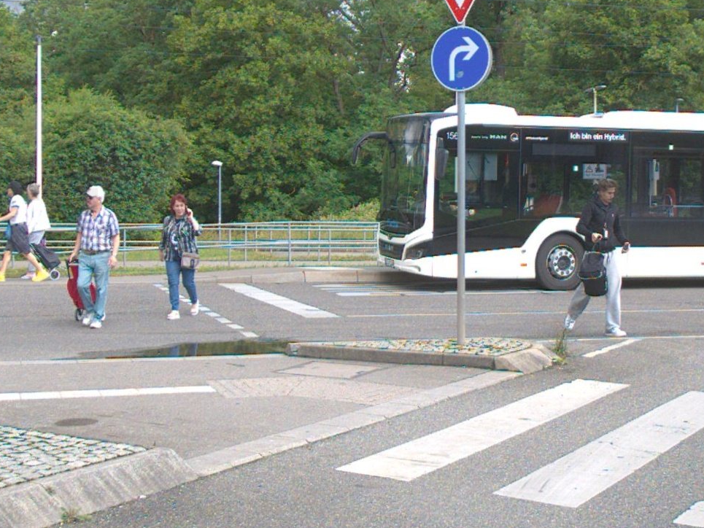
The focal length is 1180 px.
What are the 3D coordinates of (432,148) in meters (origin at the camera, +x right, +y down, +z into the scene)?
(1.37, -1.86, 19.77)

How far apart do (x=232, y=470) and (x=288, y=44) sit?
5653 cm

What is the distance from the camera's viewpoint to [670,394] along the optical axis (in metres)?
9.53

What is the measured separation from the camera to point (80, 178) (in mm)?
41094

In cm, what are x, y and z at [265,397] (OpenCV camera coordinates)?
(-66, 98, 908)

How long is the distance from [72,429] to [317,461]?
5.96 feet

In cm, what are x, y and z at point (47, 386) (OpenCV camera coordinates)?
(-246, 95, 960)

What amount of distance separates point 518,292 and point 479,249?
0.99 m

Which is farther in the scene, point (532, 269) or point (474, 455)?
point (532, 269)

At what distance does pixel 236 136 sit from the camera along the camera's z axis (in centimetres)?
6171

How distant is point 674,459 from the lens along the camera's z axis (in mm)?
7212

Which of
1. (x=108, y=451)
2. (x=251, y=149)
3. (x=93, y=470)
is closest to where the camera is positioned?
(x=93, y=470)

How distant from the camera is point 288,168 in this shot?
61.7 m

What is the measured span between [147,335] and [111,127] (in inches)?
1151

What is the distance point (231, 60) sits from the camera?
64.7m

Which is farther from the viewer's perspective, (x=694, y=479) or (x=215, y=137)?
(x=215, y=137)

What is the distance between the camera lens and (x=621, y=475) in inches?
266

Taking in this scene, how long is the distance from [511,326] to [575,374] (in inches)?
156

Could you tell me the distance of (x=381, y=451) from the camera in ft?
24.1

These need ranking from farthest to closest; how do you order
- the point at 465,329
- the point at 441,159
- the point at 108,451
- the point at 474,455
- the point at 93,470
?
the point at 441,159 > the point at 465,329 > the point at 474,455 > the point at 108,451 > the point at 93,470

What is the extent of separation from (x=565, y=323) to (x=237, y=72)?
49.2 meters

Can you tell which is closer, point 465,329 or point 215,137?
point 465,329

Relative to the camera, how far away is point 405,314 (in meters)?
15.7
